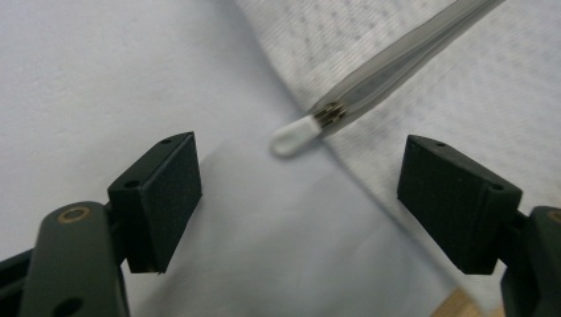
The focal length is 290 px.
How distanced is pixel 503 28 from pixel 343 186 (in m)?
0.107

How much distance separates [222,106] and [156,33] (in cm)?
4.5

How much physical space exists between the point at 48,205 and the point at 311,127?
0.102 meters

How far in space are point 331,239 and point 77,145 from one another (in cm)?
10.3

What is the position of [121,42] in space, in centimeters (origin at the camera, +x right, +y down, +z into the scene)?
(-6.8, -5.0, 12.2)

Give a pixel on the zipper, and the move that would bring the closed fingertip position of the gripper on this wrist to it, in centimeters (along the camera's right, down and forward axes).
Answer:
(397, 62), offset (4.0, -4.3, 1.1)

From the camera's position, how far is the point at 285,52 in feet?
0.397

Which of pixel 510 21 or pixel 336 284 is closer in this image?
pixel 336 284

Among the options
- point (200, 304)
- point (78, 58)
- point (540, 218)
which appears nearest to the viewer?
point (540, 218)

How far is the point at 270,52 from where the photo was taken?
0.121 meters

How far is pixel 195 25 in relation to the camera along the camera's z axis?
125 millimetres

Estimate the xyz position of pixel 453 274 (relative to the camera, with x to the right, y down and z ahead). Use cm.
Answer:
(6.3, 4.2, 10.4)

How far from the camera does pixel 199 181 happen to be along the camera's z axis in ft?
0.348

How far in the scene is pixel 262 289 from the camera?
3.95 inches

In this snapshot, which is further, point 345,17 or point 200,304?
point 345,17

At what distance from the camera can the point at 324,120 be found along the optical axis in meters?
0.115

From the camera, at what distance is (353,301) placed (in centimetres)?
10.0

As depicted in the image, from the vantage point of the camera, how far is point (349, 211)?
0.108 metres
